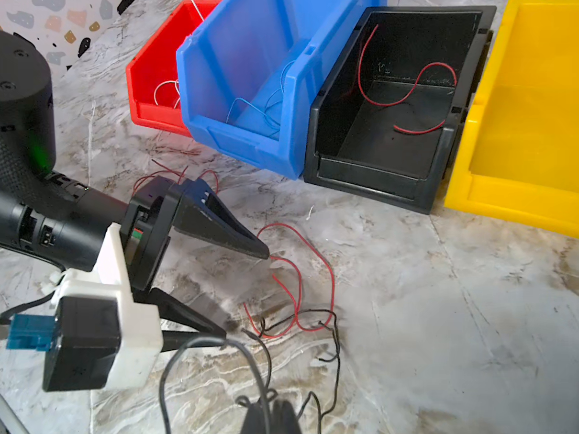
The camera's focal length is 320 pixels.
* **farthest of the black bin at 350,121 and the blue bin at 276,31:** the blue bin
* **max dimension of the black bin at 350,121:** 19 cm
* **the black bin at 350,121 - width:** 12 cm
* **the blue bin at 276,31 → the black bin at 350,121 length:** 17 cm
